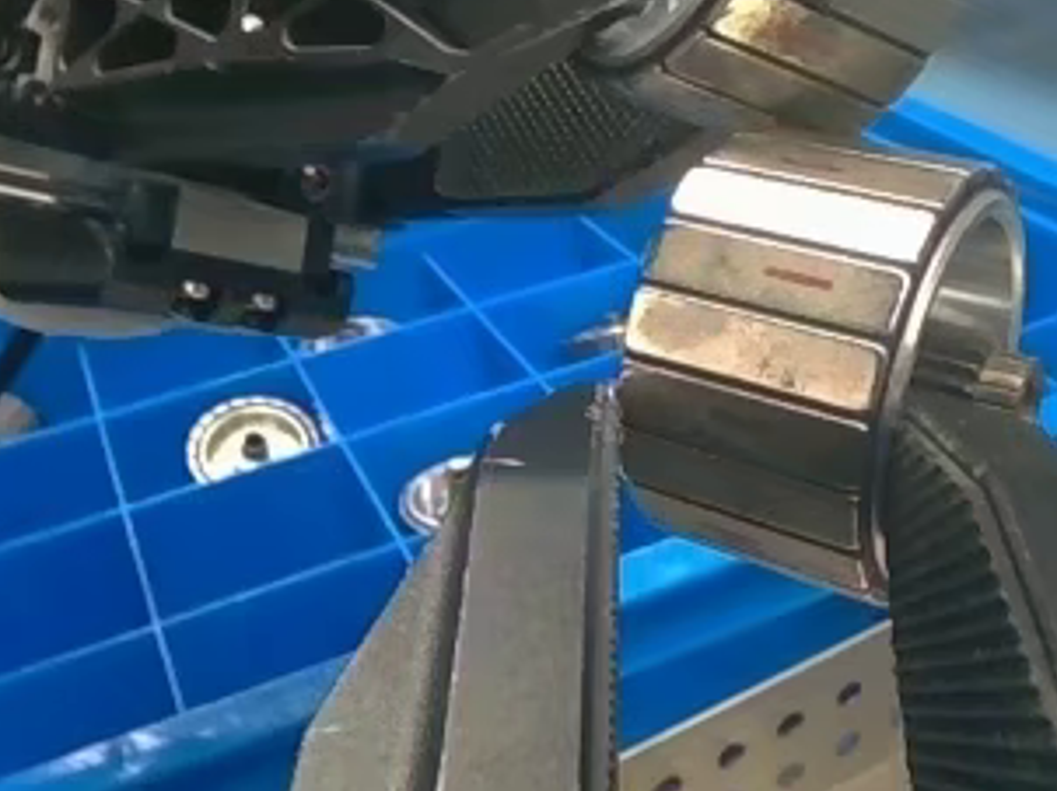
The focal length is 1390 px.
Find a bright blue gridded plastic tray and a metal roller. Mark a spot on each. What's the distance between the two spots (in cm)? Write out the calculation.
Bright blue gridded plastic tray: at (36, 708), depth ~ 30.0 cm
Metal roller: at (824, 278), depth ~ 10.1 cm
Gap in the image plane ~ 16.7 cm
Depth gap = 30.0 - 10.1 = 19.9 cm
Total distance = sqrt(gap in the image plane**2 + depth gap**2) = sqrt(16.7**2 + 19.9**2) = 26.0 cm
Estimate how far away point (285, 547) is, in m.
0.366
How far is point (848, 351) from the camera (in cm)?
9.7
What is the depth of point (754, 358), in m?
0.100
